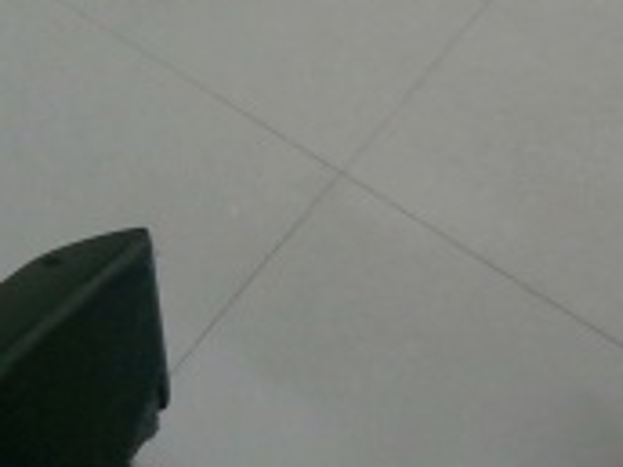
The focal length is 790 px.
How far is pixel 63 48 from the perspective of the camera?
220mm

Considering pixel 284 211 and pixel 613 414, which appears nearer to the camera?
pixel 613 414

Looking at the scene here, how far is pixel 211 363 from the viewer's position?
0.555 feet

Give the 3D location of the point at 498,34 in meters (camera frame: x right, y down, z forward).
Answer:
(0.046, -0.049, 0.188)

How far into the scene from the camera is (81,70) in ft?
0.71

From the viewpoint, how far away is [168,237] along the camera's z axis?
186mm

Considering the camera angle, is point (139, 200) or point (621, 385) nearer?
point (621, 385)

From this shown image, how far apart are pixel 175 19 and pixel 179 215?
0.06 meters

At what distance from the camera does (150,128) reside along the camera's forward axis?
0.20 m

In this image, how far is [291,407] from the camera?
6.32 inches

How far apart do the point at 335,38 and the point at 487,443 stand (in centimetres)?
10.7

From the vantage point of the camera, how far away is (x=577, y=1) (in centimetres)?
18.6

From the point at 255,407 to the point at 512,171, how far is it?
0.241 ft

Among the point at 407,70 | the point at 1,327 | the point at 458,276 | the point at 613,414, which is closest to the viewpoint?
the point at 1,327

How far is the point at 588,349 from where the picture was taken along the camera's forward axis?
14.9 cm

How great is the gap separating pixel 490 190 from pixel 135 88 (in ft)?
0.31

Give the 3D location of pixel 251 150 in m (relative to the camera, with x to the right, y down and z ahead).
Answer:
(-0.013, -0.020, 0.191)

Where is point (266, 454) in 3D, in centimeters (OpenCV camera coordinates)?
(-0.8, 4.3, 15.8)

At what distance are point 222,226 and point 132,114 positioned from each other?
42 mm

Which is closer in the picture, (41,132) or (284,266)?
(284,266)

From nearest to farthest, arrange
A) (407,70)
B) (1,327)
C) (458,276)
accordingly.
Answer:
(1,327)
(458,276)
(407,70)

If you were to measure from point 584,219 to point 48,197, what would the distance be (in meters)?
0.12

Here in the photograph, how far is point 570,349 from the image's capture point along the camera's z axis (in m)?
0.15
